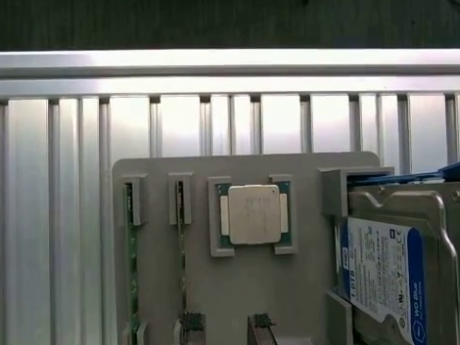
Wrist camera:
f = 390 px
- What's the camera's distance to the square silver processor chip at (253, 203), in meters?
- about 0.283 meters
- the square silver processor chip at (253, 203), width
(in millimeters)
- about 38 millimeters
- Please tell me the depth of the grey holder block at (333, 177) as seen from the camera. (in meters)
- about 0.275 meters
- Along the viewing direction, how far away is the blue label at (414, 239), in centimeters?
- about 18.6 centimeters
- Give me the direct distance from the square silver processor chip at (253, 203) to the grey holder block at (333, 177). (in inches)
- about 2.4 inches
